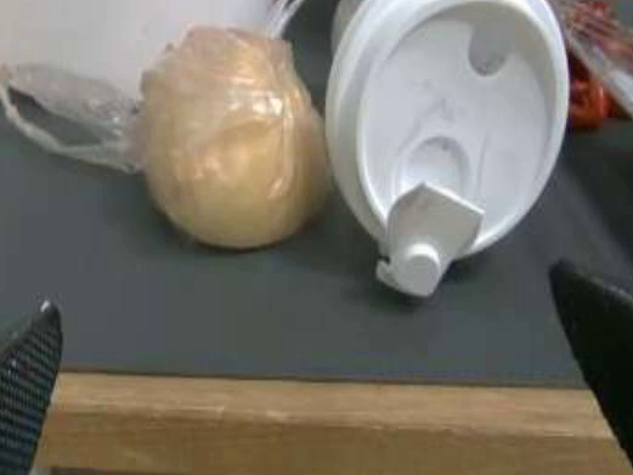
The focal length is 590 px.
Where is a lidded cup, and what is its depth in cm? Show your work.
Location: (448, 112)
Edges: (325, 122), (566, 122)
Apparent size = 566 - 325 = 241 px
Real size ≈ 8.6 cm
Depth = focal length · real size / apparent size = 590 · 8.6 / 241 = 21.1 cm
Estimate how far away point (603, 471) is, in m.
0.19
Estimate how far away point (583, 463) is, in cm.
18.9
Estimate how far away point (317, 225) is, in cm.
25.9
